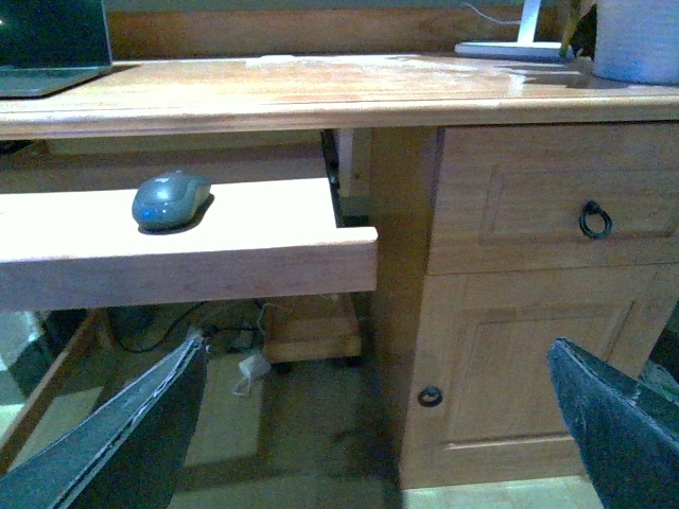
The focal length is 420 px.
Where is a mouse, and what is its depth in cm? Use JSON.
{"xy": [169, 199], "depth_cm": 35.2}
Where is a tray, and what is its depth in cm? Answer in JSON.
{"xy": [234, 249], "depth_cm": 31.0}
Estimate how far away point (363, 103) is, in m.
0.446
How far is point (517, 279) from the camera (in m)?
0.590
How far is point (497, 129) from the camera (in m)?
0.465
